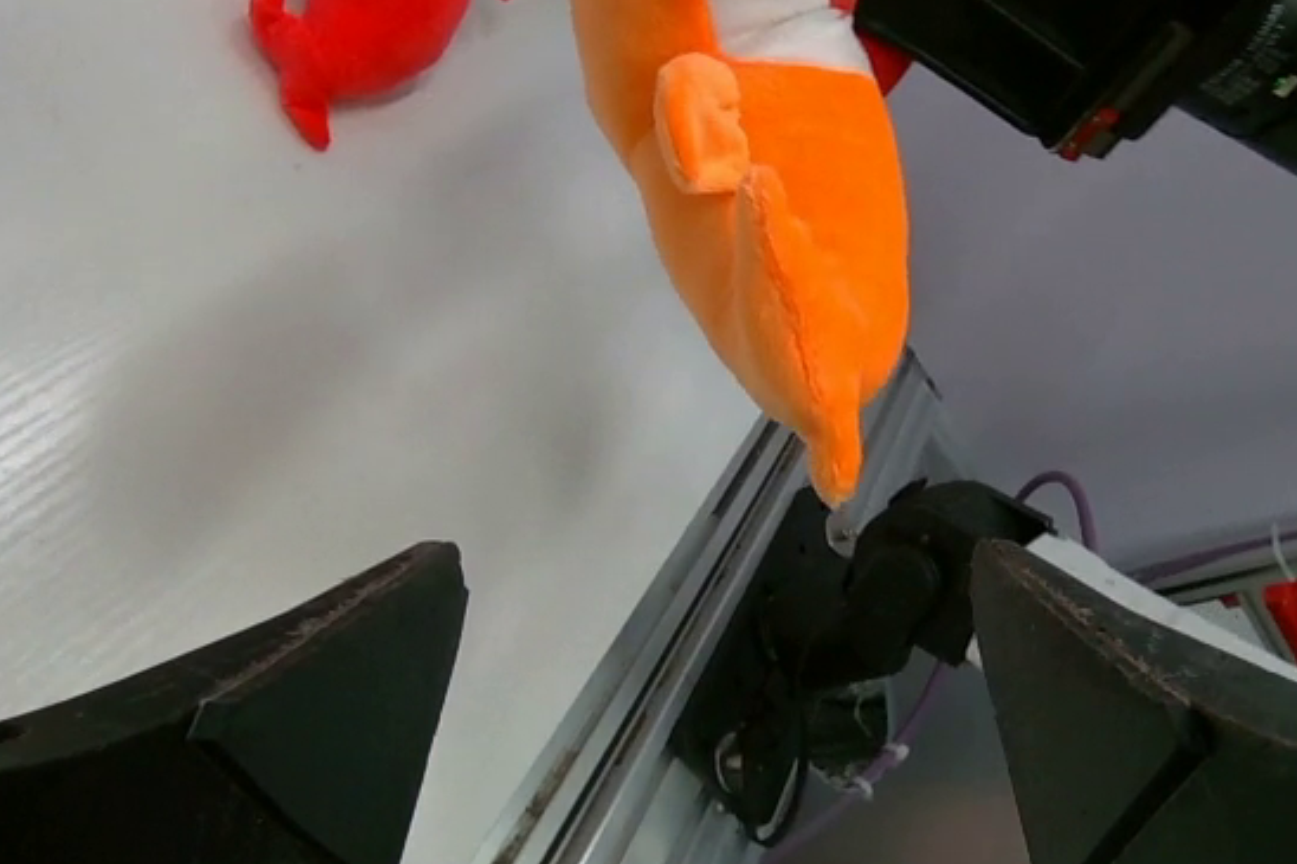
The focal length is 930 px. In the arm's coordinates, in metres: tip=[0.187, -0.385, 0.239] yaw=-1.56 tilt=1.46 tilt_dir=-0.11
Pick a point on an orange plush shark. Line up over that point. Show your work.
Orange plush shark: at (737, 88)
Going straight down, the gripper lands at: (198, 764)
Error right in the picture ≈ 0.004 m
Error up in the picture ≈ 0.117 m
Picture right, in the arm's axes = (cos(yaw), sin(yaw)) = (cos(-1.56), sin(-1.56)) = (0.011, -1.000)
Picture up, in the arm's axes = (-sin(yaw), cos(yaw)) = (1.000, 0.011)
Move = error right * picture right + error up * picture up = 0.004 * (0.011, -1.000) + 0.117 * (1.000, 0.011) = (0.117, -0.003) m
New position = tip + move = (0.187, -0.385) + (0.117, -0.003) = (0.304, -0.388) m
Length of the move = sqrt(0.117^2 + (-0.003)^2) = 0.117 m
Already lined up (within 0.02 m)? 0.117 >= 0.02, so no
